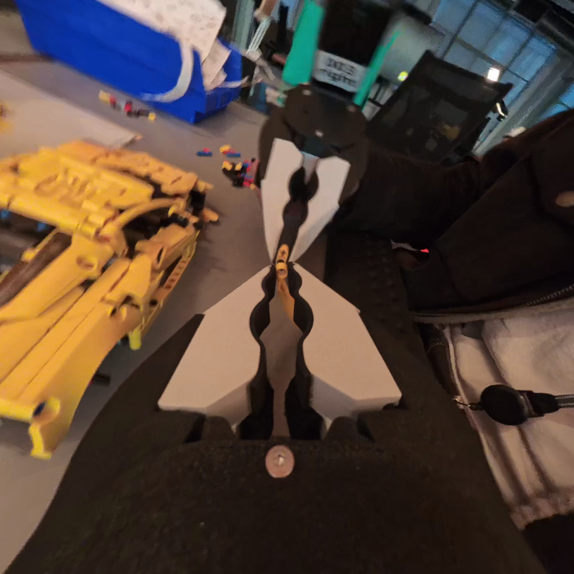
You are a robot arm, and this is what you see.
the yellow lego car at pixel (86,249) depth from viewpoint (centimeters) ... 12.7
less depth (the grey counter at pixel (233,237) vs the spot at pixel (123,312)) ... spot at pixel (123,312)
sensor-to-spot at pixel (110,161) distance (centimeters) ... 20.9
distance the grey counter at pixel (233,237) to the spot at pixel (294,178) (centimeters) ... 10.3
